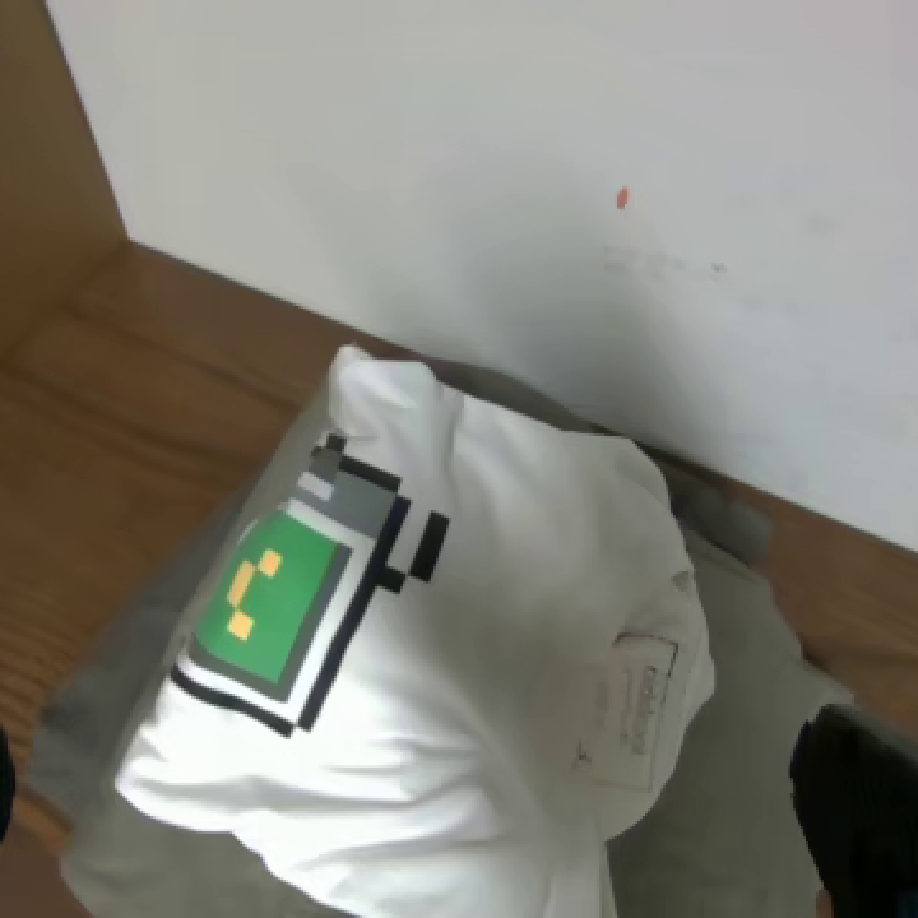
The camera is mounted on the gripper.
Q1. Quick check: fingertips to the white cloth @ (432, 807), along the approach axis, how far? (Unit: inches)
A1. 6 in

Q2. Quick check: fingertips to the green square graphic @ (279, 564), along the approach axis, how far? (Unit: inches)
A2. 7 in

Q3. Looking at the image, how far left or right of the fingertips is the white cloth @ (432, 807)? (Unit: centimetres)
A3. 1 cm right

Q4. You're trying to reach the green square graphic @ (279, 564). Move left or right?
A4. Left

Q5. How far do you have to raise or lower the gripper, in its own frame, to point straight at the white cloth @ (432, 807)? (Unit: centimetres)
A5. 17 cm down

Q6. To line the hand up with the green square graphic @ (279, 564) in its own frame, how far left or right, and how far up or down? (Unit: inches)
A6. 2 in left, then 4 in down

